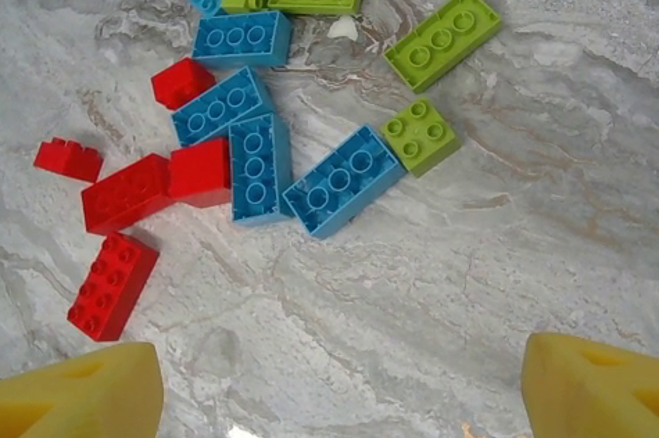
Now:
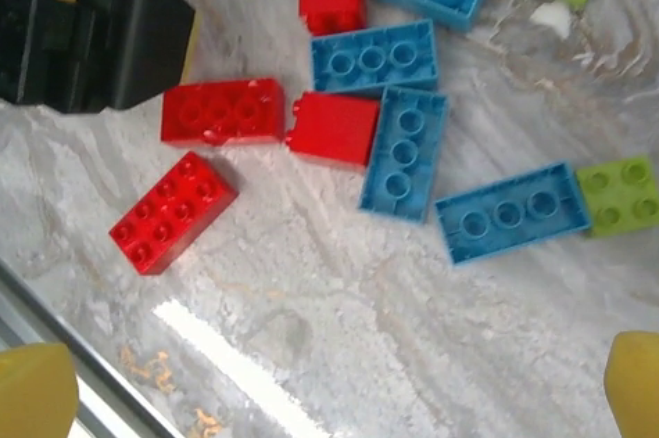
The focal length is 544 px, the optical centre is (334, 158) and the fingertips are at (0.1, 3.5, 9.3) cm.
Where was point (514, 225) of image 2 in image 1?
[345, 186]
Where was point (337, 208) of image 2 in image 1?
[232, 233]
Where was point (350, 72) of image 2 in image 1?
[204, 126]
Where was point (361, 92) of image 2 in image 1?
[212, 136]
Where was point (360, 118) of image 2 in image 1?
[212, 154]
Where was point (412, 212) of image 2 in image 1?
[273, 208]
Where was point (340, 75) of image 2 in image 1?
[197, 131]
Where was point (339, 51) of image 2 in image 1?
[193, 115]
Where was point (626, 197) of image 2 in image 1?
[419, 131]
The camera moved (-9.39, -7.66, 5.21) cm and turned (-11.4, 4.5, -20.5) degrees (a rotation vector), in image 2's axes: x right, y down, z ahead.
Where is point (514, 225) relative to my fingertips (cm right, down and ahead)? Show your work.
In image 1: (345, 186)
Lens distortion: small
Without the rotation = (345, 186) rotated by (11.4, -4.5, 20.5) degrees = (312, 74)
Parallax in x = 312 - 514 = -202 px
Pixels from centre = 312 - 334 = -22 px
Depth = (focal length · move right - pixels from centre · move ahead) / parallax = (544 · (-9.39) - (-22) · 5.21) / (-202) = (-5108.16 - (-114.62)) / (-202) = -4993.54 / (-202) = 24.7 cm
Right of the camera = (x - centre x) · depth / focal length = (514 - 334) · 24.7 / 544 = 8.2 cm
Down from the camera = (y - centre y) · depth / focal length = (225 - 158) · 24.7 / 544 = 3.0 cm
From the fingertips = (right, down, depth) - fingertips = (8.2, 3.0, 24.7) - (0.1, 3.5, 9.3) = (8.1, -0.5, 15.4) cm
Between the fingers? no
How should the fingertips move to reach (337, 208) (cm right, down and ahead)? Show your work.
In image 1: (232, 233)
Lens distortion: small
Without the rotation = (232, 233) rotated by (11.4, -4.5, 20.5) degrees = (187, 78)
Parallax in x = 187 - 337 = -150 px
Pixels from centre = 187 - 334 = -147 px
Depth = (focal length · move right - pixels from centre · move ahead) / parallax = (544 · (-9.39) - (-147) · 5.21) / (-150) = (-5108.16 - (-765.87)) / (-150) = -4342.29 / (-150) = 28.9 cm
Right of the camera = (x - centre x) · depth / focal length = (337 - 334) · 28.9 / 544 = 0.2 cm
Down from the camera = (y - centre y) · depth / focal length = (208 - 158) · 28.9 / 544 = 2.7 cm
From the fingertips = (right, down, depth) - fingertips = (0.2, 2.7, 28.9) - (0.1, 3.5, 9.3) = (0.1, -0.8, 19.6) cm
Between the fingers? no
